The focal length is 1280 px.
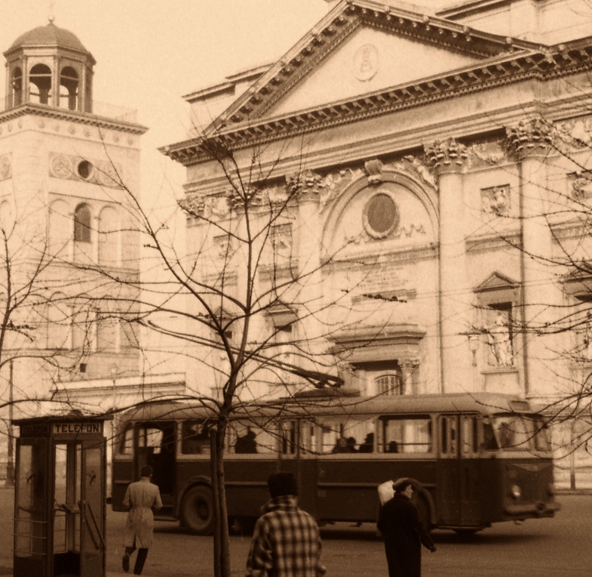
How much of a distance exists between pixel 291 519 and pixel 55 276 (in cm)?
7312

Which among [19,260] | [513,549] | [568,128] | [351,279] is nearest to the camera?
[513,549]

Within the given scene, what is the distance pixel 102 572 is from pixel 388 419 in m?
9.67

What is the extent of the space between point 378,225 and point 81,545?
3228 centimetres

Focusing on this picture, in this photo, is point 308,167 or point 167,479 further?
point 308,167

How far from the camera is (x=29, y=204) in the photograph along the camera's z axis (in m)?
76.6

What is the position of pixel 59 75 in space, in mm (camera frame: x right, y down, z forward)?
(-14677, -13207, 79914)

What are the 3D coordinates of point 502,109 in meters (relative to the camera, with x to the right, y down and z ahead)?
(6.78, -5.88, 42.01)

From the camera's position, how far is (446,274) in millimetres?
43637

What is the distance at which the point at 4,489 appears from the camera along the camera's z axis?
5456cm

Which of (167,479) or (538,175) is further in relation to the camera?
(538,175)

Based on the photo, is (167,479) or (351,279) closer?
(167,479)

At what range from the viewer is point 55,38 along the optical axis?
79.5 m

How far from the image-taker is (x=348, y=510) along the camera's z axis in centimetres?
2476

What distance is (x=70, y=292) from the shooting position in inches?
2708

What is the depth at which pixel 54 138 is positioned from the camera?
78202 mm

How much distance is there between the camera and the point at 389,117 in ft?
151

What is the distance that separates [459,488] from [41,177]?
57.5 metres

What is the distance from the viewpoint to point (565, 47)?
39.8 meters

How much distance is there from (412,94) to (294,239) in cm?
771

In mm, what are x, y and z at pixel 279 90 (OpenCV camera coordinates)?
(-641, -7665, 49751)

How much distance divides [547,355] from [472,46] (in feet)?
35.0

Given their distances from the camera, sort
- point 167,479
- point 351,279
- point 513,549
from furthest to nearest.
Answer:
1. point 351,279
2. point 167,479
3. point 513,549
